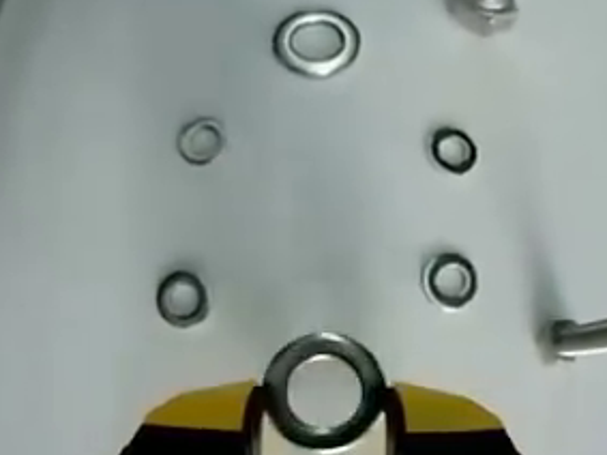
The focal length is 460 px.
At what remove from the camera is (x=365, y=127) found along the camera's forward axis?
162 millimetres

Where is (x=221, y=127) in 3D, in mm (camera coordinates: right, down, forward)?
(-30, -37, 163)

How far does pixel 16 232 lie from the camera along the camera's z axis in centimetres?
15.4

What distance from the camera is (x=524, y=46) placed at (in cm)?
17.2

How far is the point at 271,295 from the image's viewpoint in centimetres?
14.5

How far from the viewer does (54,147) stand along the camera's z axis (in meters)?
0.164

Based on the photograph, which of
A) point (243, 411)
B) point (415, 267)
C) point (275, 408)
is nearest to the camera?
point (243, 411)

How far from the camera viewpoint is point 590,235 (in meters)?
0.147

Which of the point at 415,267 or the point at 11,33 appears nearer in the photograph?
the point at 415,267

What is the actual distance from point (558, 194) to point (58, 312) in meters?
0.188

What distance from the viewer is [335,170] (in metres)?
0.157

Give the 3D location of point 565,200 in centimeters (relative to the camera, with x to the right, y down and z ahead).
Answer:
(9.8, -0.8, 15.1)

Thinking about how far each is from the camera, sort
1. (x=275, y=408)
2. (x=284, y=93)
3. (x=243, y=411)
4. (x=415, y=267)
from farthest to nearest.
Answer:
(x=284, y=93) → (x=415, y=267) → (x=275, y=408) → (x=243, y=411)

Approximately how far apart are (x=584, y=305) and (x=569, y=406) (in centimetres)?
3.6

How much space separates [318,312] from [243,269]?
2.8cm

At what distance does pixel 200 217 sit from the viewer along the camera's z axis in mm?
153

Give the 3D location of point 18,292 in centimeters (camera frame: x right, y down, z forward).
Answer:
(-10.7, 2.7, 14.7)

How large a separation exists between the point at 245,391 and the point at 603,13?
0.238 metres

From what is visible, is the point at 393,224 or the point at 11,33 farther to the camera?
the point at 11,33

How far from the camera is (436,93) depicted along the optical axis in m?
0.165

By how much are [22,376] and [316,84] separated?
157 mm

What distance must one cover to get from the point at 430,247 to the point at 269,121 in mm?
73

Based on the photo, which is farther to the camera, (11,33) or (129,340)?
(11,33)
